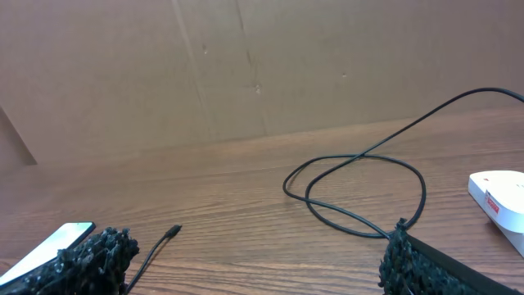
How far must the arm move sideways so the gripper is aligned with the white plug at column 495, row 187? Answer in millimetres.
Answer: Right 249 millimetres
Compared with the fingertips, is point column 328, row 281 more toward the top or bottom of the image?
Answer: Bottom
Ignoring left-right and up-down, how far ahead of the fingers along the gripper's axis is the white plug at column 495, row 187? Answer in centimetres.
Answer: 16.6 centimetres
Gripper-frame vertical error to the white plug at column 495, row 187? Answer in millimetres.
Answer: Down 84 millimetres
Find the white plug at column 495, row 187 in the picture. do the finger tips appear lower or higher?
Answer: Lower
